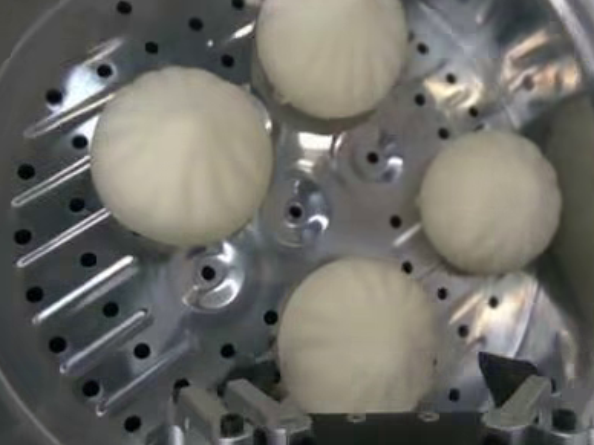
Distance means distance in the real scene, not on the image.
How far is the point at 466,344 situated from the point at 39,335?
7.83 inches

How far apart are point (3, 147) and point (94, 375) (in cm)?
10.5

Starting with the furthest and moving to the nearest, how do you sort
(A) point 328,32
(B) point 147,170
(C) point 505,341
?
(C) point 505,341, (A) point 328,32, (B) point 147,170

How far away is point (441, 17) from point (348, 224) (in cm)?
12.1

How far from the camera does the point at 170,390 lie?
0.23 m

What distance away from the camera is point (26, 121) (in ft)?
0.78

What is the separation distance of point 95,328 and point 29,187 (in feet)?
0.22

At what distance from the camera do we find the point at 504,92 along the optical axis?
0.27 meters

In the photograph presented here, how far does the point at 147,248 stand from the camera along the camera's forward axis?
0.24m

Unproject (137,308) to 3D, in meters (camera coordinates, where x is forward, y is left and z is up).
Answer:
(0.232, 0.070, -0.038)

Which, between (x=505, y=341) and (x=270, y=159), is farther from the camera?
(x=505, y=341)

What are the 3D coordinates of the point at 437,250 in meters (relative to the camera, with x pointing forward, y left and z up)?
(0.257, -0.074, -0.014)

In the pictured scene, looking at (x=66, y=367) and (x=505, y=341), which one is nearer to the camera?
(x=66, y=367)

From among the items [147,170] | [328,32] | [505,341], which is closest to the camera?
[147,170]

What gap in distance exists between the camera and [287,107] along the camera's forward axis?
260mm

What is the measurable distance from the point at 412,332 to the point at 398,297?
0.02 m

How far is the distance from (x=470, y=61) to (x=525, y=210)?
93 millimetres

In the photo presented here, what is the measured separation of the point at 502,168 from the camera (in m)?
0.24

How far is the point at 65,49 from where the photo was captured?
0.25m

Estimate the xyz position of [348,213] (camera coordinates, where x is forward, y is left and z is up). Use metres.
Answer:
(0.256, -0.027, 0.005)

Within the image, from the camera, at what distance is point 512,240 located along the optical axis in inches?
9.28

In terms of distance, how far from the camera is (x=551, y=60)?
0.816 ft
